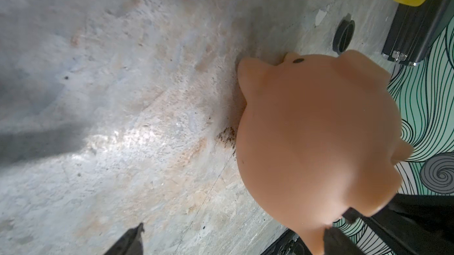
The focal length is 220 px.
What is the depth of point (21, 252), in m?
0.104
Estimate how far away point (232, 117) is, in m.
0.177
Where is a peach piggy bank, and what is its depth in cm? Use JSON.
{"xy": [320, 145], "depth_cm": 11.8}
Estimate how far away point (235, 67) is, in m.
0.154
